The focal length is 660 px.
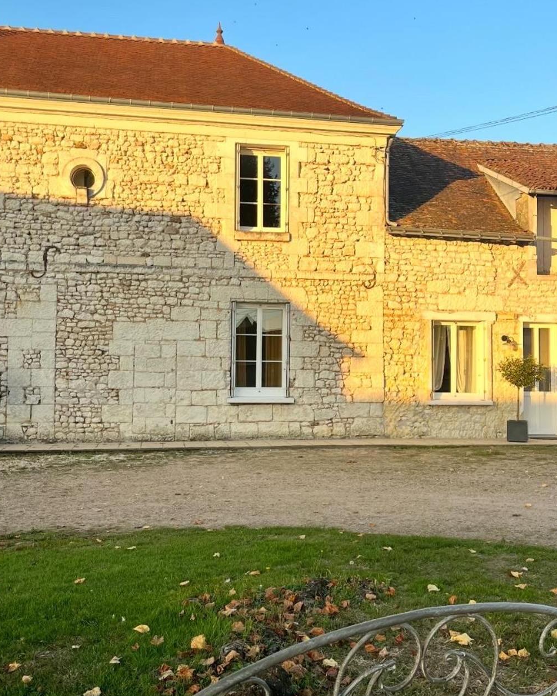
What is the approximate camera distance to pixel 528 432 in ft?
41.1

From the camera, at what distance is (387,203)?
485 inches

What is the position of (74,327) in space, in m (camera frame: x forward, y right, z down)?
(11.35, -3.46, -0.36)

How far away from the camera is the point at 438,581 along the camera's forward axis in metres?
4.05

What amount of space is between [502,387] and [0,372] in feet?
29.4

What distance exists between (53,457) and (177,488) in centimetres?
336

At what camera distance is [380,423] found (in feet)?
39.8

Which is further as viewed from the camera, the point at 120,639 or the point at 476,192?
the point at 476,192

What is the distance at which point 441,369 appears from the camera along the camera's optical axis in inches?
495

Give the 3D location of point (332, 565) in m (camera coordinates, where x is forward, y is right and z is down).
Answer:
(4.42, 0.36, 1.44)

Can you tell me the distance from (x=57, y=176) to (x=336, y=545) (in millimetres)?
8904

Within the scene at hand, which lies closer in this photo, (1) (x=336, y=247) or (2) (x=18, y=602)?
(2) (x=18, y=602)

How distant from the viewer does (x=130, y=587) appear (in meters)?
4.02

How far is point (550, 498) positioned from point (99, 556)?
4739mm

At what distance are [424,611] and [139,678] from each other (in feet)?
5.89

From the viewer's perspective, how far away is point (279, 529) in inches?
219

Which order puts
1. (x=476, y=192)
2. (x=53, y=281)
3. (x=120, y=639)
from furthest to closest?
1. (x=476, y=192)
2. (x=53, y=281)
3. (x=120, y=639)

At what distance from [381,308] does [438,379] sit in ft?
5.87

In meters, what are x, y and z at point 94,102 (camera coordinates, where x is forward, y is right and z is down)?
(11.35, -3.13, -4.20)

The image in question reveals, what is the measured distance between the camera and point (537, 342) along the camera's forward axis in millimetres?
12962

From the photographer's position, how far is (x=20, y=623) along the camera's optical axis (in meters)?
3.49

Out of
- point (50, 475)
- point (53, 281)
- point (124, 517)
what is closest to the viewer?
point (124, 517)

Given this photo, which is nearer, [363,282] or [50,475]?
[50,475]
